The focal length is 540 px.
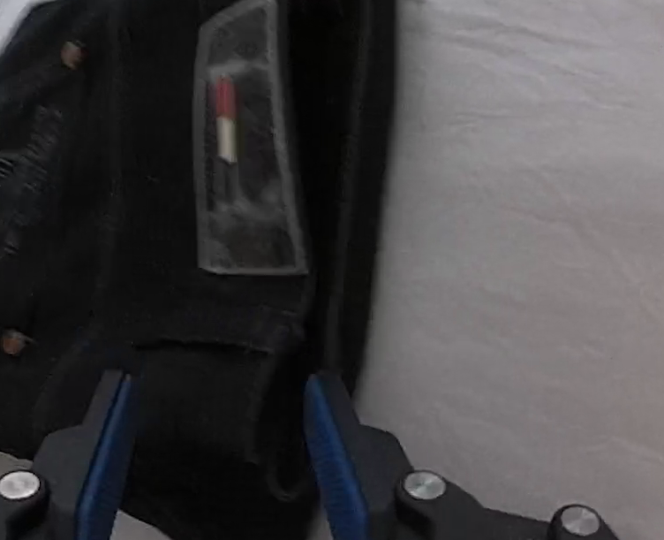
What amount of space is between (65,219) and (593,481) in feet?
0.669

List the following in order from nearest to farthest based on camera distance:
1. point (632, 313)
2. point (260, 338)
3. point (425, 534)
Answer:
point (425, 534)
point (632, 313)
point (260, 338)

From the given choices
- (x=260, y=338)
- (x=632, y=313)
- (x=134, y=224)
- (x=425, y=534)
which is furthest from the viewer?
(x=134, y=224)

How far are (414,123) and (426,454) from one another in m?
0.094

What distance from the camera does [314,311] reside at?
148mm

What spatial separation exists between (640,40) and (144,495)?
0.199m

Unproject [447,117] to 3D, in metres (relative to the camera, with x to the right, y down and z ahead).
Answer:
(0.035, -0.044, 0.155)

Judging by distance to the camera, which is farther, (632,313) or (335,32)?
(335,32)

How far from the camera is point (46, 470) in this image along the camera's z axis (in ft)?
0.264

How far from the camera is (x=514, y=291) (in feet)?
0.436

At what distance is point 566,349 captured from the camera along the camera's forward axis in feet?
0.403

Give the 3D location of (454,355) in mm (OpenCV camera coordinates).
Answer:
(32, 22, 137)

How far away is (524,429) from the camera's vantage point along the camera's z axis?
0.123 meters

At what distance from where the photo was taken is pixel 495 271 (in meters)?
0.137

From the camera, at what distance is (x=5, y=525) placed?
63mm

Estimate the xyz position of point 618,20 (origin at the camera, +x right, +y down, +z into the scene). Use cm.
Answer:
(8.9, -7.0, 13.3)

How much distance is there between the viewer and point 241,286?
0.522 feet

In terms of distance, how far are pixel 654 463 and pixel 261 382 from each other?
0.101 m

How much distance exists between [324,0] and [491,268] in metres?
0.100

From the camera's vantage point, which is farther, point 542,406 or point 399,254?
point 399,254

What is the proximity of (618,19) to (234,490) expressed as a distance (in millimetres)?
174

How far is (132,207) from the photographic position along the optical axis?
182 mm
